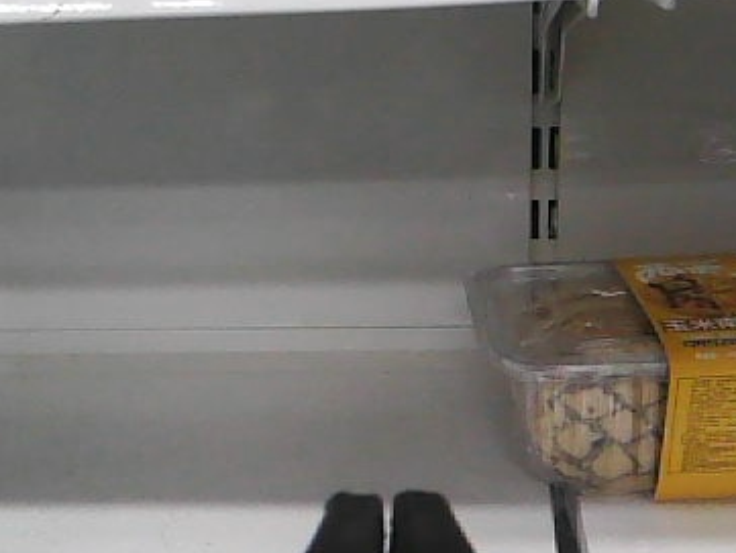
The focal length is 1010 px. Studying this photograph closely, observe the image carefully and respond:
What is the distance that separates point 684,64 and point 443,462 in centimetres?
29.1

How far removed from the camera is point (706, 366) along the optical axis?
0.470 m

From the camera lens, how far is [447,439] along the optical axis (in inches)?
23.52

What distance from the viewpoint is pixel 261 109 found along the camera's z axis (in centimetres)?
67.9

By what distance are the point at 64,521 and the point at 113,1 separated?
329 millimetres

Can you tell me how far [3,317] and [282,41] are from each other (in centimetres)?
29.7

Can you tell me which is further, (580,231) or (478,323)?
(580,231)

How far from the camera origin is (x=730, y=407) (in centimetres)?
47.8

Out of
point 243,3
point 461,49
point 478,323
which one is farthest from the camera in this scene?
point 461,49

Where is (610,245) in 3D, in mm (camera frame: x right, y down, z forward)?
(164, -20, 679)

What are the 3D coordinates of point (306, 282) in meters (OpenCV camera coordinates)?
(-0.043, 0.005, 0.717)

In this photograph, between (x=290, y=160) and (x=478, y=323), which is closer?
(x=478, y=323)

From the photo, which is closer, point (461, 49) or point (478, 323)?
point (478, 323)

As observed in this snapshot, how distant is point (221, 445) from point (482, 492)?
0.166 m

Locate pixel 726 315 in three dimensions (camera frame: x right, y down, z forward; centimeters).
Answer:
(18.1, 2.0, 50.5)

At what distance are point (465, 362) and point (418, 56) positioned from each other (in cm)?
20.9

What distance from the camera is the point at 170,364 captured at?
73.0cm

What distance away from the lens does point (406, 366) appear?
69.7cm

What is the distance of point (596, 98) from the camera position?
648mm

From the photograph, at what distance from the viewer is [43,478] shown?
58.8 centimetres

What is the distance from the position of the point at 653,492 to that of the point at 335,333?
279mm

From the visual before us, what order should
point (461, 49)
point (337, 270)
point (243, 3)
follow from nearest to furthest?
point (243, 3) < point (461, 49) < point (337, 270)

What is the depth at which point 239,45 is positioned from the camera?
66.7cm
